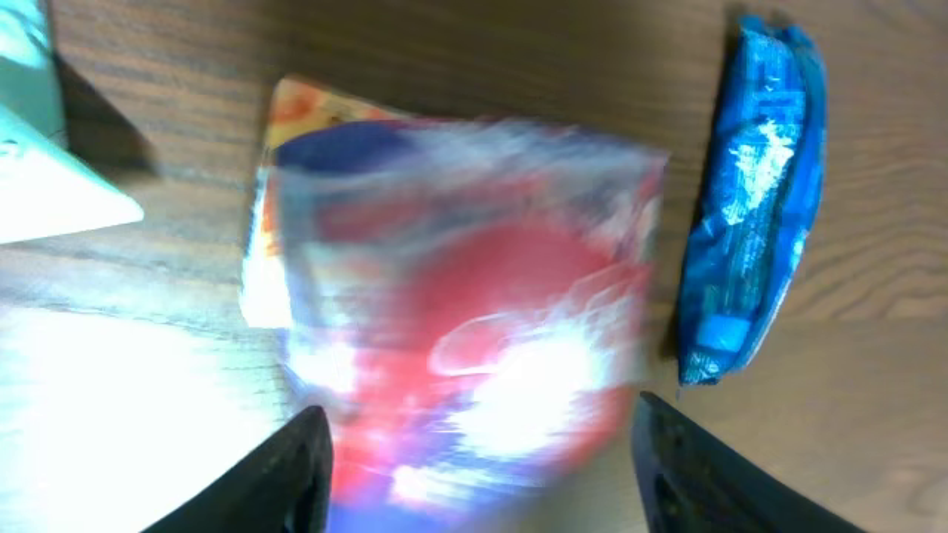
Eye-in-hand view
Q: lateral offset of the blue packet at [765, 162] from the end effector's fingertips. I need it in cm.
Right: 14.2 cm

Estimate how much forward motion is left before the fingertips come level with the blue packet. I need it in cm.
About 16.0 cm

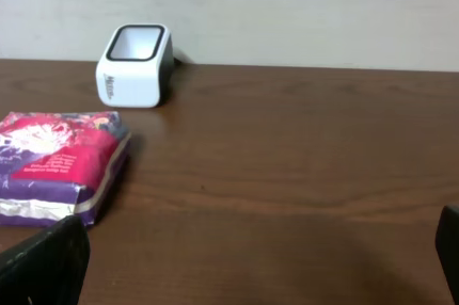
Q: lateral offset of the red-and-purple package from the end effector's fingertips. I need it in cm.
Left: 18.6 cm

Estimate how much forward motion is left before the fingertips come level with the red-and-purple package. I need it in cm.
About 16.4 cm

